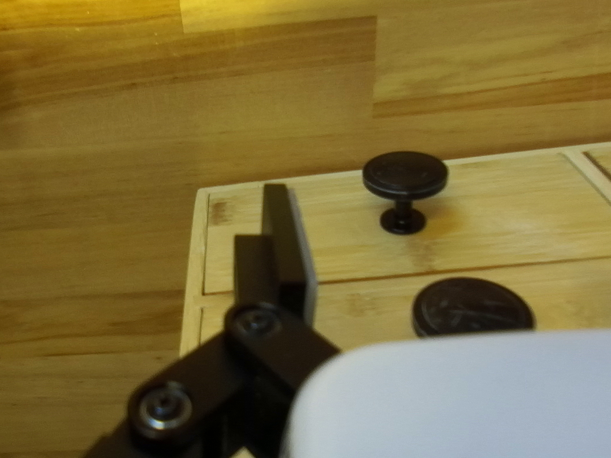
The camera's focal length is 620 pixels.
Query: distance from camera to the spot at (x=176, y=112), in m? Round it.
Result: 0.26 m.
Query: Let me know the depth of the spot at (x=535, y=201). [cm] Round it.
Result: 25 cm.
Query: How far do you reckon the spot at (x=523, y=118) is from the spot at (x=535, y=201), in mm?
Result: 47 mm.
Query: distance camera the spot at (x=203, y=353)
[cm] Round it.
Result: 10 cm.
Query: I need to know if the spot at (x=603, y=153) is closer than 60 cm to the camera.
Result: Yep.
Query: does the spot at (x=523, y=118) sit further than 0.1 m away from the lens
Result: Yep.
